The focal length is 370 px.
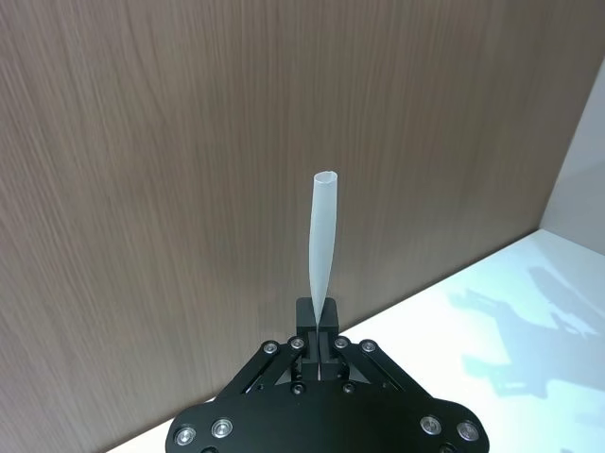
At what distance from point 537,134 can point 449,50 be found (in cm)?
27.4

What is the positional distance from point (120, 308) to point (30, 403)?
3.95 inches

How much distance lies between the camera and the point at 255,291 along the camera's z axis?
37.5 cm

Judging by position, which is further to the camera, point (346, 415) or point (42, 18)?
point (42, 18)

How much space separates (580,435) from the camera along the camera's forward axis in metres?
0.375

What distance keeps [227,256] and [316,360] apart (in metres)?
0.199

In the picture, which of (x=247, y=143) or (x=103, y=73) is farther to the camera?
(x=247, y=143)

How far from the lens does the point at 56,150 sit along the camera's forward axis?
0.226m

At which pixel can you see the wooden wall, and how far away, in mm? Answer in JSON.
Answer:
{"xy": [188, 141], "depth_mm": 270}

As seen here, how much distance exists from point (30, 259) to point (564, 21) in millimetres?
621

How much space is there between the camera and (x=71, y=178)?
23.7 cm

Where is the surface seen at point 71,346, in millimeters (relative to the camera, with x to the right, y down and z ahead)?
(-181, 93, 289)

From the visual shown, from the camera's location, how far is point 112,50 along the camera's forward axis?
0.220m

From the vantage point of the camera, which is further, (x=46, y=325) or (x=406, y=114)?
(x=406, y=114)

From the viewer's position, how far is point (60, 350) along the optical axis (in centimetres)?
28.5

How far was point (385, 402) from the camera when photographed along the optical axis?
0.121 metres

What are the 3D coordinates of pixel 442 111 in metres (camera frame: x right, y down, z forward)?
(0.157, -0.130, 0.411)

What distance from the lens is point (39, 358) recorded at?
10.94 inches
